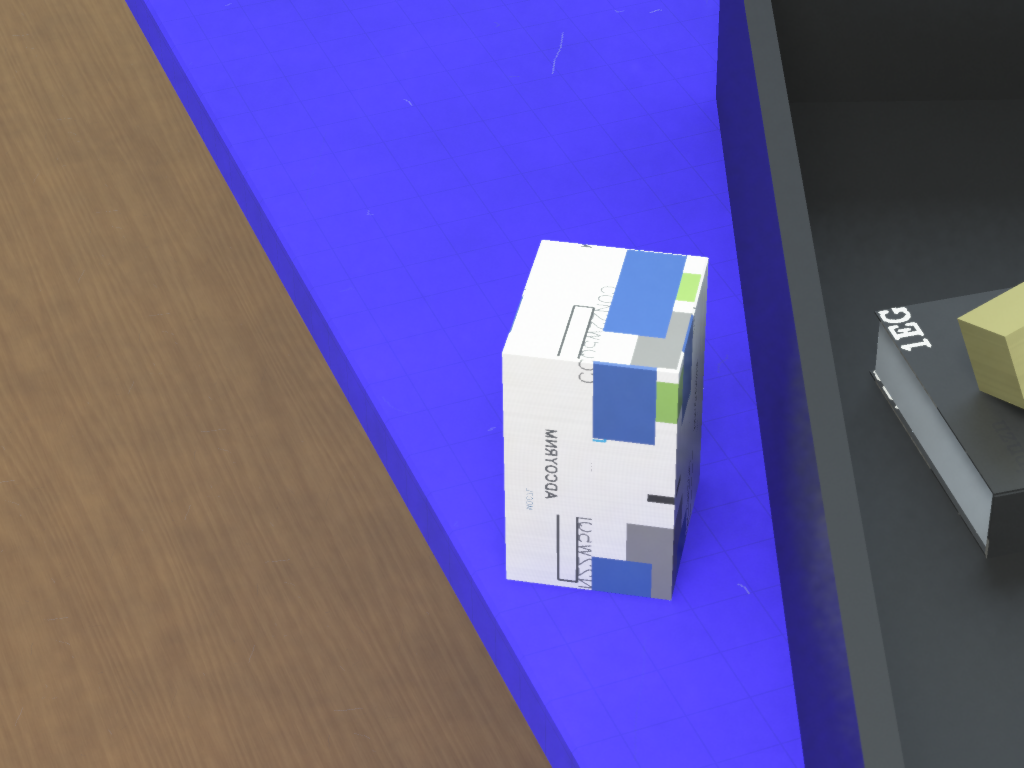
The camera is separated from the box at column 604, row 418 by 96 centimeters.
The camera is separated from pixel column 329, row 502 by 238 centimeters.
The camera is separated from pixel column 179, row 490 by 240 centimeters.
